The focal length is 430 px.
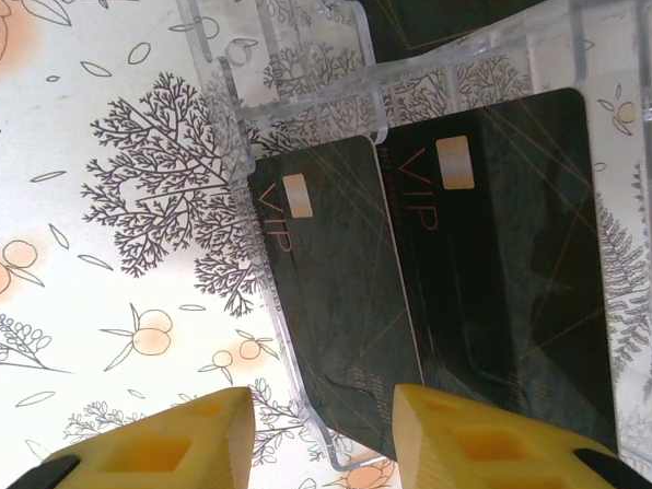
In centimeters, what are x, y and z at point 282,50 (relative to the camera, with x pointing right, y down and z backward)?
(-1.3, -5.7, -12.4)

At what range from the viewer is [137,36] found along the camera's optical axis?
115 millimetres

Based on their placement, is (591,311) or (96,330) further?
(96,330)

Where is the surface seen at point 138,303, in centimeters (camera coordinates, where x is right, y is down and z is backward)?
(-5.7, 1.8, -12.7)

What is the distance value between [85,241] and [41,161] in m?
0.03

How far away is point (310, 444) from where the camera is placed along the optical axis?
150mm

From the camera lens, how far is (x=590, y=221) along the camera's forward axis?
0.228 ft

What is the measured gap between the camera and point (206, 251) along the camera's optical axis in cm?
12.9

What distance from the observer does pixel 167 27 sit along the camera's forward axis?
0.382ft

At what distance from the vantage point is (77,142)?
11.6 centimetres

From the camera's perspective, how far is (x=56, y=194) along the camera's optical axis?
11.7cm

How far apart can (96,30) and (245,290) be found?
3.29 inches

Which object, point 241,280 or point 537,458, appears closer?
point 537,458

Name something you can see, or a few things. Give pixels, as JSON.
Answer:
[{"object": "clear plastic tray", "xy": [294, 79]}]

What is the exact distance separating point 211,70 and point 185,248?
0.05 meters

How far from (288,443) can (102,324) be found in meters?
0.07

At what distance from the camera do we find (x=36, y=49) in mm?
110
